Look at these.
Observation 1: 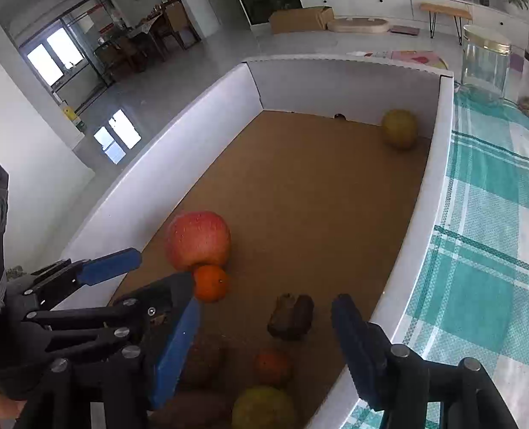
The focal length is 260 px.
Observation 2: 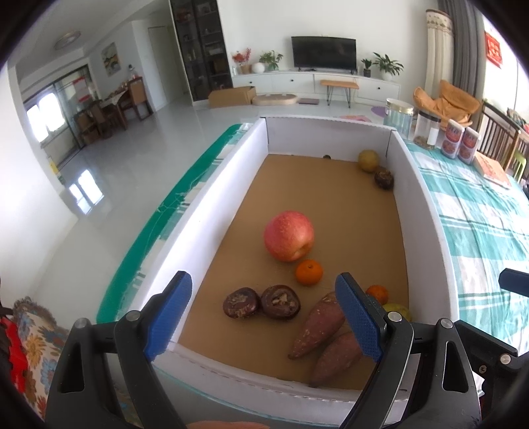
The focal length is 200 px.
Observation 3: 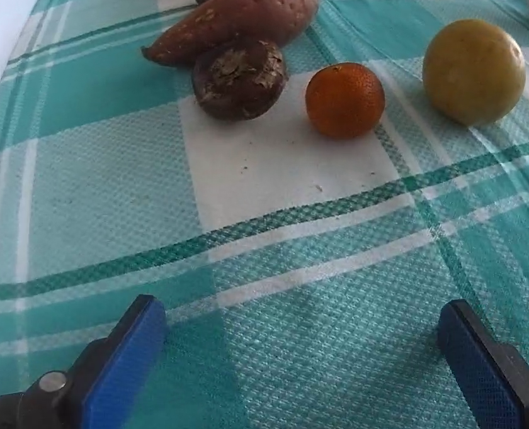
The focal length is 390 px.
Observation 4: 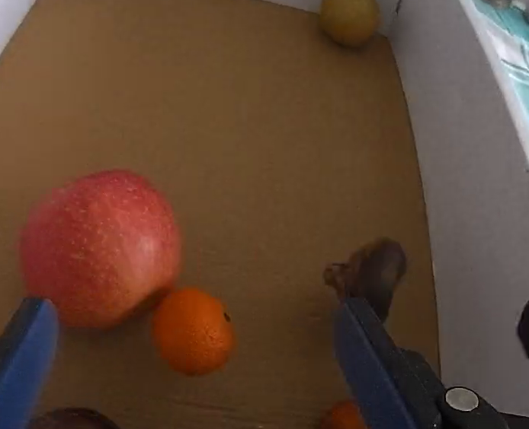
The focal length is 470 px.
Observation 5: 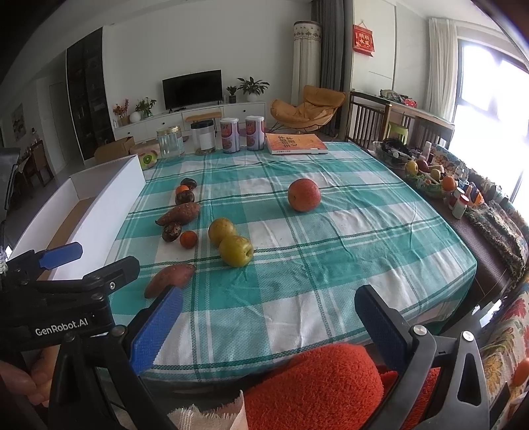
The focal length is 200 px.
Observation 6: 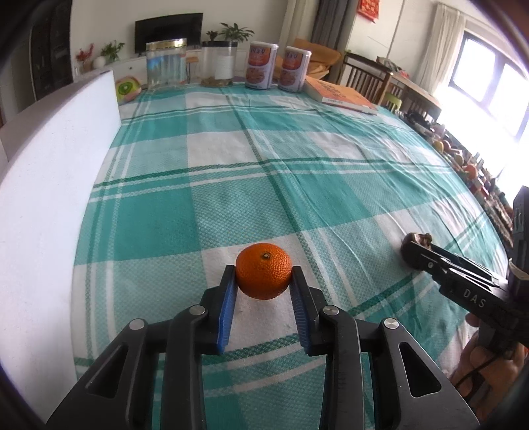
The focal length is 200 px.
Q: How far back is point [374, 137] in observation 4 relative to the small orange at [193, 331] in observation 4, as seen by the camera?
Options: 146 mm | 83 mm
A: 146 mm
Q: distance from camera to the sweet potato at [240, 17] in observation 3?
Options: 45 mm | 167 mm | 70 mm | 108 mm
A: 167 mm
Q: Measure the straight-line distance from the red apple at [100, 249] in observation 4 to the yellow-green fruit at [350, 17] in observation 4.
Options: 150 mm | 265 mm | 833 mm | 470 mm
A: 265 mm
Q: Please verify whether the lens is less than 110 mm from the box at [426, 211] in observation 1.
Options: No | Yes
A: No
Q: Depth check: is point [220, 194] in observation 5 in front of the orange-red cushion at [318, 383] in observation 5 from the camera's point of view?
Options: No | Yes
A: No
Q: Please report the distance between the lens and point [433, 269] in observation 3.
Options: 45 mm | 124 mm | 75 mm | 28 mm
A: 124 mm
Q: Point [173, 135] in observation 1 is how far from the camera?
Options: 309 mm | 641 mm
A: 309 mm
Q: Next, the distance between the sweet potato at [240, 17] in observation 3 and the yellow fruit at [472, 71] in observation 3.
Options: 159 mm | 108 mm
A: 108 mm
